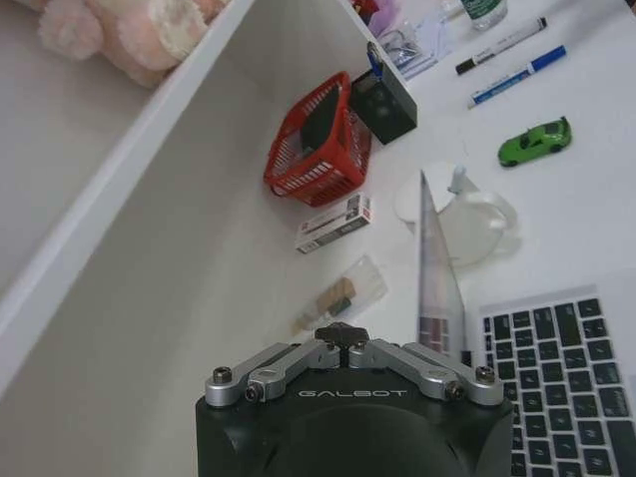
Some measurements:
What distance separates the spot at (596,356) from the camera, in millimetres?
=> 308 mm
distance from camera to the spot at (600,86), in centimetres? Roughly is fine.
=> 47 cm
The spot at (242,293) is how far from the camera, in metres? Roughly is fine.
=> 0.63 m
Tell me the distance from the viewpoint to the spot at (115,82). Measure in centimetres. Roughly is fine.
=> 57 cm
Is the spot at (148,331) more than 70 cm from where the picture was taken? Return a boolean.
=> False
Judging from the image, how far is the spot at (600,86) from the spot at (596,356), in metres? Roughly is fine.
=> 0.34 m
